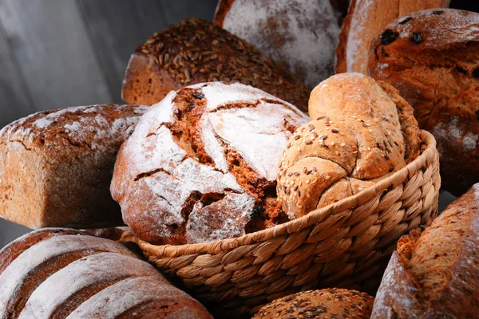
- how far is the wicker basket near column 309, row 243 from the round rustic bread loaf near column 203, row 163 in real life
I need it in cm. Round it. Write numbers in words.
- Fifteen centimetres
- What is the depth value of the round rustic bread loaf near column 203, row 163 in cm? Round it. Write numbers in words.
- Seventy-seven centimetres
- Depth of the wicker basket near column 309, row 243 from the viewer in cm? Round it. Write numbers in words.
- Sixty-eight centimetres
